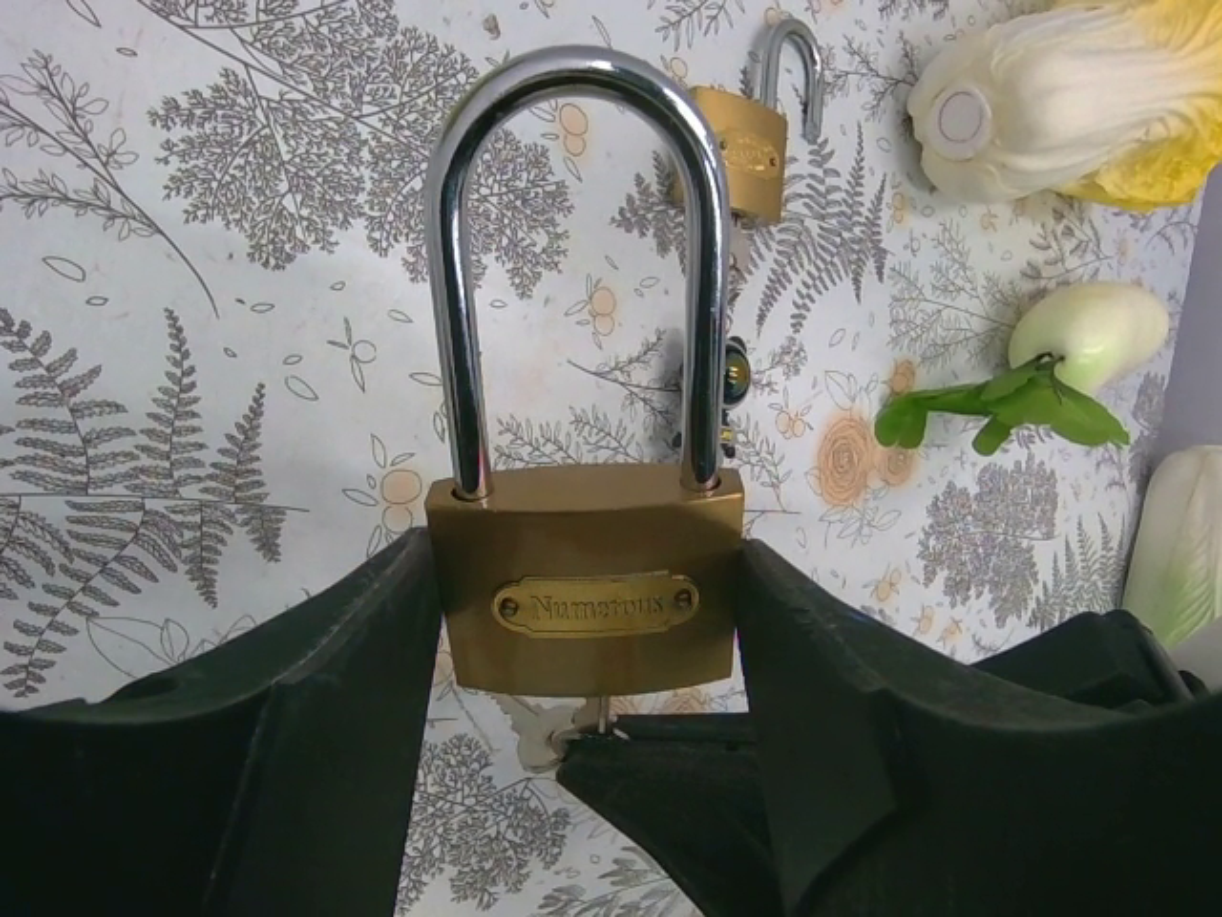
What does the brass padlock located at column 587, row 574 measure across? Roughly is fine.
45 millimeters
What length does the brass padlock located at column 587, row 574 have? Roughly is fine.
109 millimeters
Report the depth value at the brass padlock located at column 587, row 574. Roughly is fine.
134 millimeters
